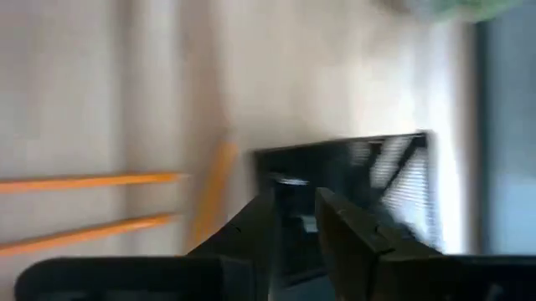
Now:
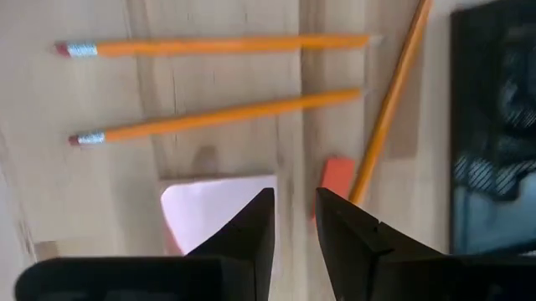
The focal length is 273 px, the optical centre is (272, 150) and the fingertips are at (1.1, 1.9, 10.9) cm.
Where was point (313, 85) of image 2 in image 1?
[133, 212]
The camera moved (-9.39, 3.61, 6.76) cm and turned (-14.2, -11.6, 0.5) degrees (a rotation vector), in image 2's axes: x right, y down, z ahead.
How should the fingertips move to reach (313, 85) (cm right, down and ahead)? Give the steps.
Match in image 1: (133, 212)
Lens distortion: small
With the camera's turn undone = (133, 212) rotated by (14.2, 11.6, -0.5) degrees = (200, 142)
Parallax in x = 200 − 313 = -113 px
Pixels from centre = 200 − 272 = -72 px
Depth = (focal length × move right − pixels from centre × move ahead) / parallax = (273 × (-9.39) − (-72) × 6.76) / (-113) = (-2563.47 − (-486.72)) / (-113) = -2076.75 / (-113) = 18.4 cm
Right of the camera = (x − centre x) × depth / focal length = (313 − 272) × 18.4 / 273 = 2.8 cm
Down from the camera = (y − centre y) × depth / focal length = (85 − 150) × 18.4 / 273 = -4.4 cm
From the fingertips = (right, down, depth) − fingertips = (2.8, -4.4, 18.4) − (1.1, 1.9, 10.9) = (1.7, -6.3, 7.5) cm
Between the fingers? no
